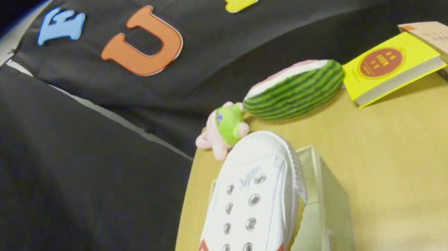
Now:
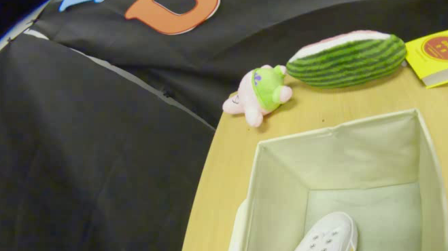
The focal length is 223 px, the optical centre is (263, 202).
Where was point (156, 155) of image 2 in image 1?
[143, 187]
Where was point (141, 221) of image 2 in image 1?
[136, 247]
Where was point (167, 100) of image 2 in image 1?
[148, 137]
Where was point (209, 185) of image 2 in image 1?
[190, 212]
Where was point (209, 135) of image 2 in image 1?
[188, 167]
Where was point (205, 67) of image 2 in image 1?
[178, 105]
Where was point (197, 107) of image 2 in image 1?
[175, 141]
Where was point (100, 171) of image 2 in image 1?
[96, 204]
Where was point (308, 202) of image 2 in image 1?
hidden
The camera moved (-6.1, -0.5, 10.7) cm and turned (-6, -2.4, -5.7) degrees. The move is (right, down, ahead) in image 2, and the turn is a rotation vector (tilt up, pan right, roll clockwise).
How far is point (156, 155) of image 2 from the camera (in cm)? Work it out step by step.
Match in image 1: (143, 187)
Lens distortion: too large to triangulate
Depth ≈ 84.6 cm
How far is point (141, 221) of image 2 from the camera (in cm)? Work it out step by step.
Match in image 1: (136, 247)
Lens distortion: too large to triangulate
Depth ≈ 85.8 cm
